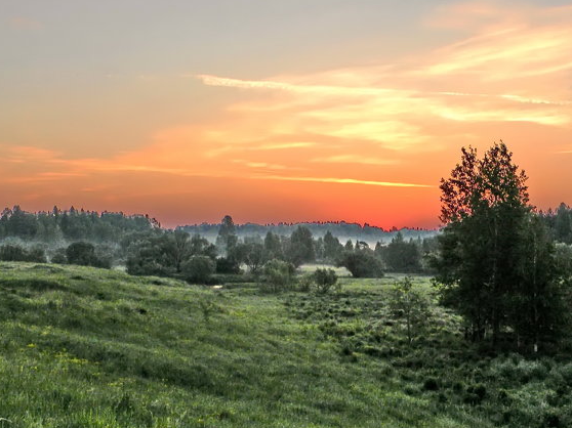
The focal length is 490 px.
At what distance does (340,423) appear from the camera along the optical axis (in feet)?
54.5

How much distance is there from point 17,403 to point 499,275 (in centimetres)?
3496

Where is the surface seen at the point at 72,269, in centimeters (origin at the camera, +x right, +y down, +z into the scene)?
(-2353, 630, 5569)

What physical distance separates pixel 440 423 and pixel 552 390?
10479 millimetres

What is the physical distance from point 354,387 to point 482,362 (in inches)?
538

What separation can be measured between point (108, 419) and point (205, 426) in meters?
3.19

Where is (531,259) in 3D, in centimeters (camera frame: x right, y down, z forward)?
(1829, 346, 3588)

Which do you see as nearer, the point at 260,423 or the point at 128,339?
the point at 260,423

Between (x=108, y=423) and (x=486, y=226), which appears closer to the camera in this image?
(x=108, y=423)

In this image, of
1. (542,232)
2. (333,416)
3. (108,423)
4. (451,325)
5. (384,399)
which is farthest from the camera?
(451,325)

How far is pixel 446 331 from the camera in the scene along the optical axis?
4482cm

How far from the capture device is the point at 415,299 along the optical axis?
42105 mm

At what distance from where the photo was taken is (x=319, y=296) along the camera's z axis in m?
78.8

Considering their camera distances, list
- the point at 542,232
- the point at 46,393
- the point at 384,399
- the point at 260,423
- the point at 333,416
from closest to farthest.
the point at 46,393 < the point at 260,423 < the point at 333,416 < the point at 384,399 < the point at 542,232

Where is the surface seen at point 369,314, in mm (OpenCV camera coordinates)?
(9592, 11557, 55584)

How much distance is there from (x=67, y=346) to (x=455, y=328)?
126ft

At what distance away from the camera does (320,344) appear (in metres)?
35.1

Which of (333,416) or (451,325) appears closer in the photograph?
(333,416)

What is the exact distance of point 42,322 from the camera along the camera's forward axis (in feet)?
78.5

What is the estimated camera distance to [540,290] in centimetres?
3525

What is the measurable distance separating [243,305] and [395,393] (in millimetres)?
34229

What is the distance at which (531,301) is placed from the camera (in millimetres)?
35251

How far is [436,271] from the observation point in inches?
1628
